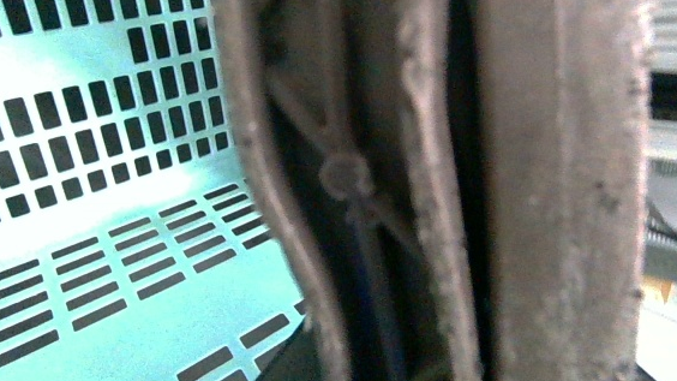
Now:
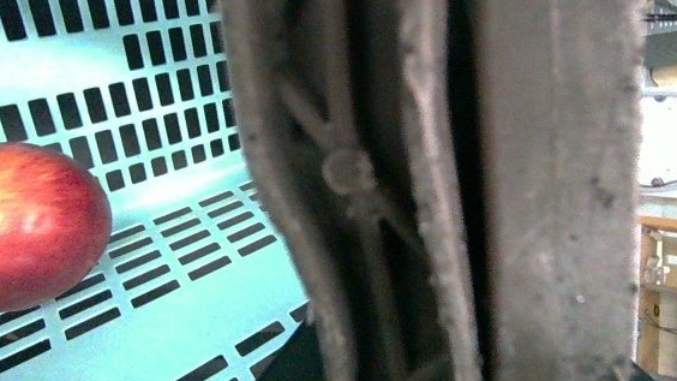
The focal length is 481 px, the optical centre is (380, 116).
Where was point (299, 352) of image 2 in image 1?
on the gripper
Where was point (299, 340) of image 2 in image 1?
on the gripper
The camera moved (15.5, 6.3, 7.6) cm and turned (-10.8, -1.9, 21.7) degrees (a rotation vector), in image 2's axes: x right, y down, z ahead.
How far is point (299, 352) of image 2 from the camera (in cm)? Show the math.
Same point in image 1: it moves with the camera, so can't triangulate
Estimated depth: about 6.2 cm
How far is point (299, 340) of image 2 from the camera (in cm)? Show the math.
Same point in image 1: it moves with the camera, so can't triangulate
Estimated depth: about 6.4 cm
